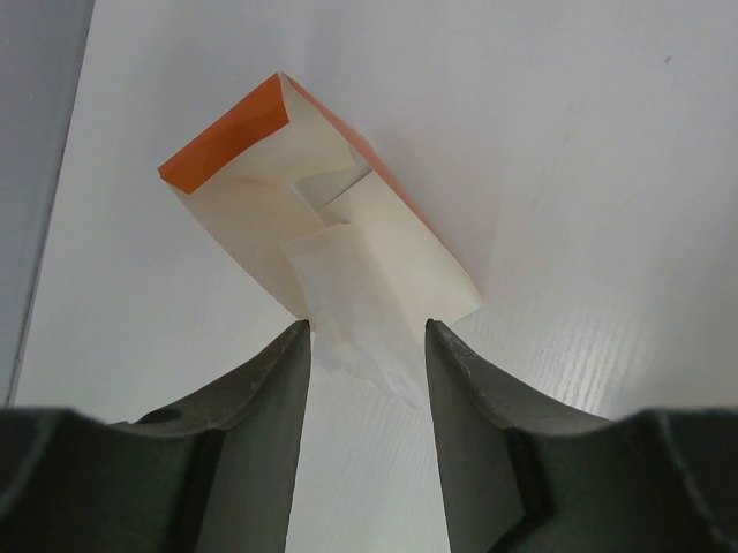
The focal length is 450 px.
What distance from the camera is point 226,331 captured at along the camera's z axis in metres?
0.290

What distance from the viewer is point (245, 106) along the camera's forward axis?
0.455 ft

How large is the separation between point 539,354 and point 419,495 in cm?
11.7

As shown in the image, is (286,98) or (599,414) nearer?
(286,98)

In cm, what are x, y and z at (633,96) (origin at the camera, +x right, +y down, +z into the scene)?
(14.5, -10.3, 24.9)

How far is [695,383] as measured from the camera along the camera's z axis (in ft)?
0.848

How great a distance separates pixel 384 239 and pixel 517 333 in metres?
0.097

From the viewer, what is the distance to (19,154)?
29.6 cm

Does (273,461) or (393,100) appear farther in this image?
(393,100)

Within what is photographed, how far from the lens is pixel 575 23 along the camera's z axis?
0.249m

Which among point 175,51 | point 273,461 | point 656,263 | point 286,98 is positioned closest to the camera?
point 273,461

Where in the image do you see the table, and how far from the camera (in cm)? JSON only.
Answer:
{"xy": [600, 174], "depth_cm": 25.4}

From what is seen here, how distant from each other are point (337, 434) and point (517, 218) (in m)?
0.174

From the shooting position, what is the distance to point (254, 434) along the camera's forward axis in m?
0.081

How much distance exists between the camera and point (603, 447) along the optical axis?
0.043 meters

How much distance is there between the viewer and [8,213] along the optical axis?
0.300 m

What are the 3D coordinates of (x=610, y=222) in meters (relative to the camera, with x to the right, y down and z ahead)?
(0.136, -0.033, 0.256)

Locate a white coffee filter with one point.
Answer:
(359, 305)

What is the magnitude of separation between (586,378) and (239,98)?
0.269 meters
